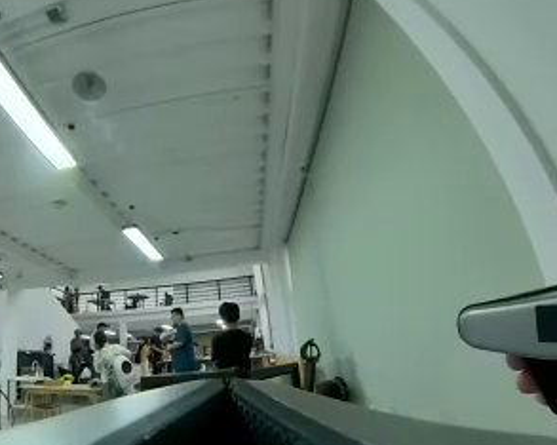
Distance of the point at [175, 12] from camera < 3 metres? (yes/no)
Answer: Yes
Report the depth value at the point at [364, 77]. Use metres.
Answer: Estimated at 1.569 metres.
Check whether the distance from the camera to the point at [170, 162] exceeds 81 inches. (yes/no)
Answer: Yes
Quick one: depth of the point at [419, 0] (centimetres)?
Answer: Roughly 66.3 centimetres.
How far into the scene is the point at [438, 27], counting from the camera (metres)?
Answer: I'd estimate 0.620 metres.
